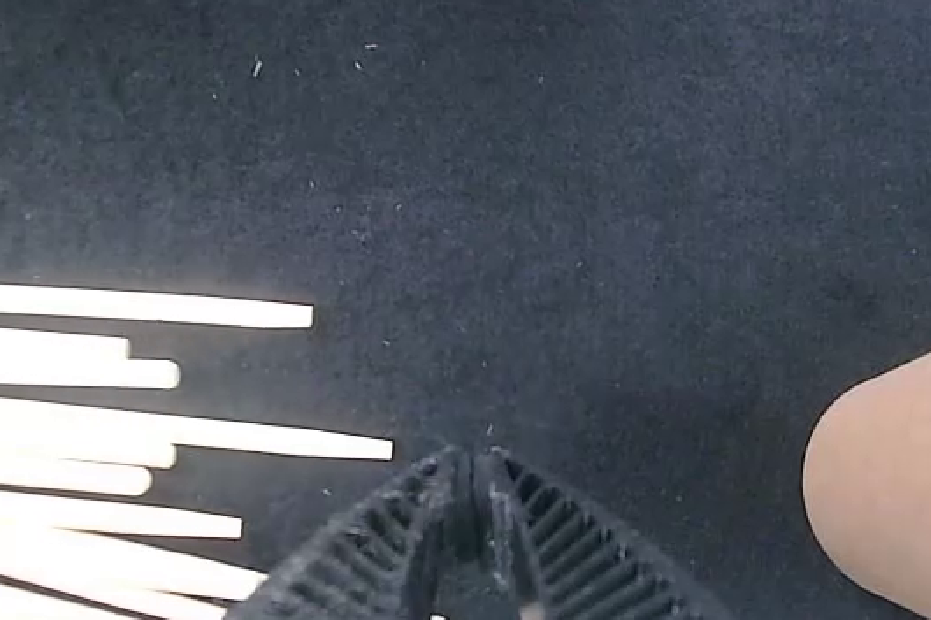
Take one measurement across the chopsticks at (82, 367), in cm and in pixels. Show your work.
True size ≈ 1.1 cm
Edge pixels: (81, 387), (85, 334)
Apparent size = sqrt((85 - 81)^2 + (387 - 334)^2) = 53 px
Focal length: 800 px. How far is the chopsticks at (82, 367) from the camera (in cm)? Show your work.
Depth = focal length * true size / apparent size = 800 * 1.1 / 53 = 16.6 cm
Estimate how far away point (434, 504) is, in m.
0.12
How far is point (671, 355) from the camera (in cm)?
17.7
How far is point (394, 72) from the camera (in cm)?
18.3
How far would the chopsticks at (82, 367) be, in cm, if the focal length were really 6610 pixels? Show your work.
Depth = focal length * true size / apparent size = 6610 * 1.1 / 53 = 137.2 cm
